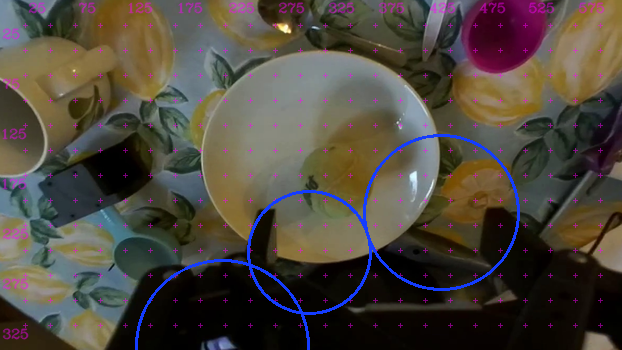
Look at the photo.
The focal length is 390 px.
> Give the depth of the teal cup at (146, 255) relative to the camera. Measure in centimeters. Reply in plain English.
By my estimate, the teal cup at (146, 255) is 41 cm from the camera.
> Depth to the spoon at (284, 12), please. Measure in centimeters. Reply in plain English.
Relative to the camera, the spoon at (284, 12) sits at a depth of 30 cm.
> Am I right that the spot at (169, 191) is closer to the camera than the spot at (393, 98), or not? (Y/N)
N
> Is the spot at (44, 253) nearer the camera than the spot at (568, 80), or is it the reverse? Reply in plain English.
Checking the spot at (44, 253) against the spot at (568, 80), the one with less depth is the spot at (568, 80).
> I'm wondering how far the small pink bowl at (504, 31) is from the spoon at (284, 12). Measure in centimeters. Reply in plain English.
As the crow flies, the spoon at (284, 12) to the small pink bowl at (504, 31) is 17 cm.
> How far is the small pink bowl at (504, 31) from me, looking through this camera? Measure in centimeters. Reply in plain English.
The range from the camera to the small pink bowl at (504, 31) is 31 cm.
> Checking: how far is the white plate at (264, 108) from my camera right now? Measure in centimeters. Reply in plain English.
Measured from the camera, the white plate at (264, 108) is 34 cm away.
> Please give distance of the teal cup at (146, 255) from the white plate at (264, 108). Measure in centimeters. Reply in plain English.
In the real scene, the teal cup at (146, 255) and the white plate at (264, 108) are separated by 21 cm, point to point.
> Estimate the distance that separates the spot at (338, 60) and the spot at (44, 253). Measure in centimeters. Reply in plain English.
The estimated distance from the spot at (44, 253) to the spot at (338, 60) is 40 cm.
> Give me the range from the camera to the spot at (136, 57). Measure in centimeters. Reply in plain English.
From where the picture was taken, the spot at (136, 57) is about 33 cm away.
